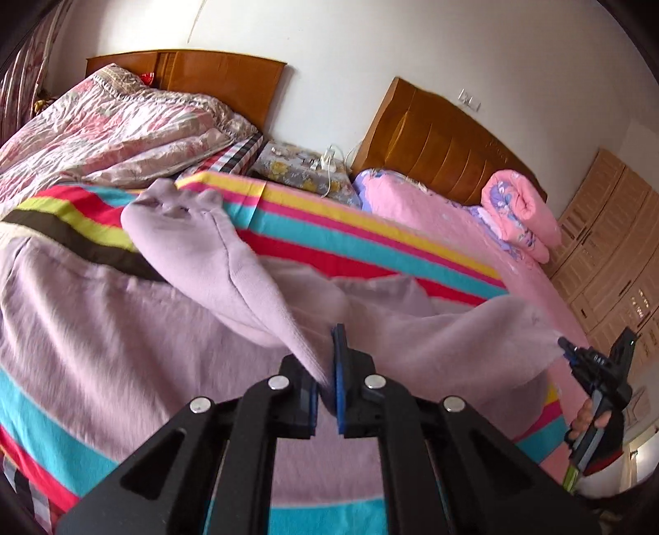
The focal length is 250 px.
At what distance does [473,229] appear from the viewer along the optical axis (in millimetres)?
1253

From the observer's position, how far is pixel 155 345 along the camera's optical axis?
195 millimetres

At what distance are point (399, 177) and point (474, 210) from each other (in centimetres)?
61.5

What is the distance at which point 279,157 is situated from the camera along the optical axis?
1.17 meters

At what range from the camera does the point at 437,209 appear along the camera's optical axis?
1.20m

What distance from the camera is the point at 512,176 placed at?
49.38 inches

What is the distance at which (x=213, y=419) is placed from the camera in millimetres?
60

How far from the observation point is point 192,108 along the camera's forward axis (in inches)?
35.86

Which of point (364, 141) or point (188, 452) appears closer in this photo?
point (188, 452)

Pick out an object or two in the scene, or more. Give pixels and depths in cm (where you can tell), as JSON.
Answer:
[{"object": "floral quilt", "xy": [103, 123]}, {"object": "striped blanket", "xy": [370, 230], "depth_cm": 50.8}, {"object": "rolled pink quilt", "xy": [519, 217], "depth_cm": 118.3}, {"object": "pink bedspread", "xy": [433, 205], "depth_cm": 122.2}, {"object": "wardrobe", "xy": [609, 246]}, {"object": "cluttered nightstand", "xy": [304, 168], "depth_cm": 118.0}]

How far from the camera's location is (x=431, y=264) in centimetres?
50.7

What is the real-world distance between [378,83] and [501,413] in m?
1.61

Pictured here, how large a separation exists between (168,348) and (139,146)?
33.65 inches

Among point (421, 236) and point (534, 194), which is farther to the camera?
point (534, 194)

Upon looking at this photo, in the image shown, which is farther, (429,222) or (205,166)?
(429,222)

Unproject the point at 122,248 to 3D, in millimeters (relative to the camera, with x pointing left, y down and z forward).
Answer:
(260, -28, 242)

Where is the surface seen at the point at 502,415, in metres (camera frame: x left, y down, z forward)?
(-0.183, 0.151, 0.188)

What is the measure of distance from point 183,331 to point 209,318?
0.106 ft
